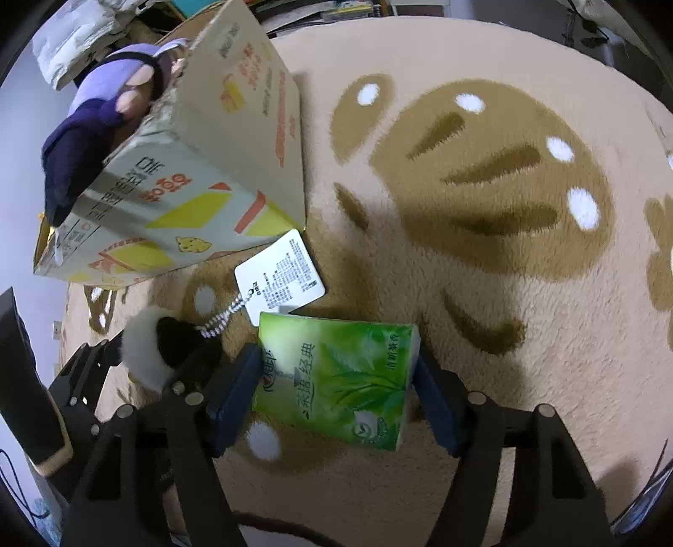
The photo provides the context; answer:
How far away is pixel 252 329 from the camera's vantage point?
0.489ft

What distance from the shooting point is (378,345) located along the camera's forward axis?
3.77 inches

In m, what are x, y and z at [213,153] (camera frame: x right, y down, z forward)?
(-0.042, -0.043, 0.075)

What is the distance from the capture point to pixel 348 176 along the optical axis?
148 mm

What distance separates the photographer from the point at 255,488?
0.418ft

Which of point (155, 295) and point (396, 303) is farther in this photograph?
point (155, 295)

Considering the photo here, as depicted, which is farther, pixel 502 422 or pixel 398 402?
pixel 398 402

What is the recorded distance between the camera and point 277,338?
11.3 cm

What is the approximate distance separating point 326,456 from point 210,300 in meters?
0.12

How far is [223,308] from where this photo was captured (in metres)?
0.16

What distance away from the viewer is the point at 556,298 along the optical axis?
97 millimetres

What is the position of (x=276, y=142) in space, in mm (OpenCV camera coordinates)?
(-31, -72, 120)

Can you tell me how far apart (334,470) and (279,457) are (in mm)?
35

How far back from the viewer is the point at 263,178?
10.6cm

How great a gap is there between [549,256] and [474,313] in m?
0.06

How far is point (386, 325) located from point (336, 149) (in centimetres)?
12.0
